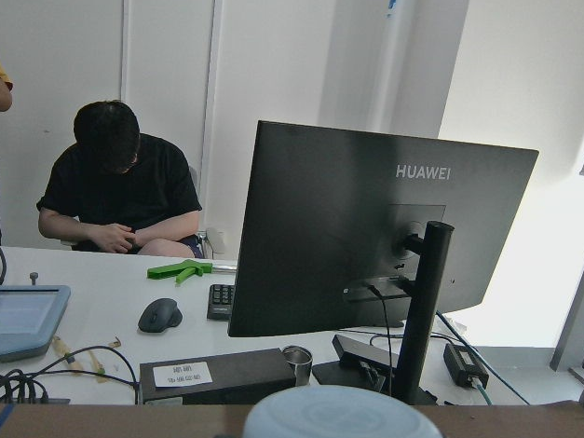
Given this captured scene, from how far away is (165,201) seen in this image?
160.1 cm

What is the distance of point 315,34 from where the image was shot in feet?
7.330

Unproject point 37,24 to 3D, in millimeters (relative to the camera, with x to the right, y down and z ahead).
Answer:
(-1189, -909, 2008)

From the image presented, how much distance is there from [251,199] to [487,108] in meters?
1.561

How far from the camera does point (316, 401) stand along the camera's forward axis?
0.145m

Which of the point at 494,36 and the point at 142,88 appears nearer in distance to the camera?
the point at 494,36

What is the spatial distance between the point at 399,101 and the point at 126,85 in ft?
4.413

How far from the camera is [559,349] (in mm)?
2341

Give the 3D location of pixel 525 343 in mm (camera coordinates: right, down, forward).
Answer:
(1252, 666, 2300)

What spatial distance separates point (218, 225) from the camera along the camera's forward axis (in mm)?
2456

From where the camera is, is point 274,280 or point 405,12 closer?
point 274,280

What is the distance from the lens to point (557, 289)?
220.9 centimetres

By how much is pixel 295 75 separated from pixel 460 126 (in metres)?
0.920

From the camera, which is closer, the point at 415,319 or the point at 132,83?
the point at 415,319

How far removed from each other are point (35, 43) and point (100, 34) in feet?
0.974

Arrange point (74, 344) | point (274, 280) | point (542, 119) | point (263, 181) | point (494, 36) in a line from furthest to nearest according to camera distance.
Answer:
point (542, 119), point (494, 36), point (74, 344), point (274, 280), point (263, 181)

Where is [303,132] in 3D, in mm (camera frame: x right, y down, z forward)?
(14, -109, 545)

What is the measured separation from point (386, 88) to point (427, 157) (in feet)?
4.849

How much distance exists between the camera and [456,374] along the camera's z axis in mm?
807

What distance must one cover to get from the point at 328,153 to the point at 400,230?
7.27 inches

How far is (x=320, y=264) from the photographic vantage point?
2.065ft

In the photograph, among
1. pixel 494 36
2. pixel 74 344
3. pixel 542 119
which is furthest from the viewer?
pixel 542 119

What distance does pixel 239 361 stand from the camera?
2.257 feet
